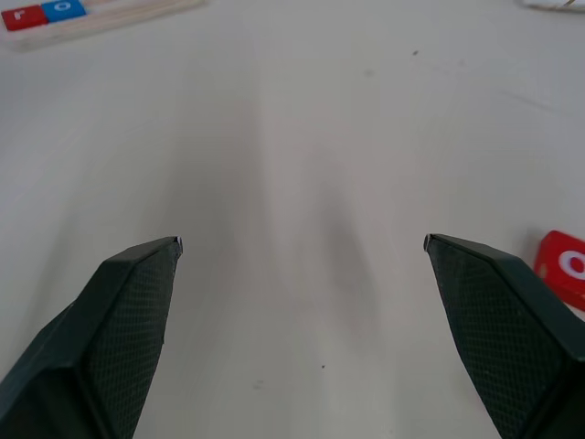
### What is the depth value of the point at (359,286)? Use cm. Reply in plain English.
Along the camera's viewing axis, the point at (359,286) is 16.2 centimeters out.

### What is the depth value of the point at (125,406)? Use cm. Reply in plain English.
Along the camera's viewing axis, the point at (125,406) is 6.7 centimeters out.

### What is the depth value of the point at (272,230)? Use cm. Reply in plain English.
Along the camera's viewing axis, the point at (272,230) is 18.1 centimeters out.

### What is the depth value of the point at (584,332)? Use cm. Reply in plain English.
Along the camera's viewing axis, the point at (584,332) is 5.8 centimeters out.

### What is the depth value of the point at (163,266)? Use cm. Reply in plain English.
Along the camera's viewing axis, the point at (163,266) is 8.8 centimeters out.

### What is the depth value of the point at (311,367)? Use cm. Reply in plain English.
Along the camera's viewing axis, the point at (311,367) is 13.9 centimeters out.

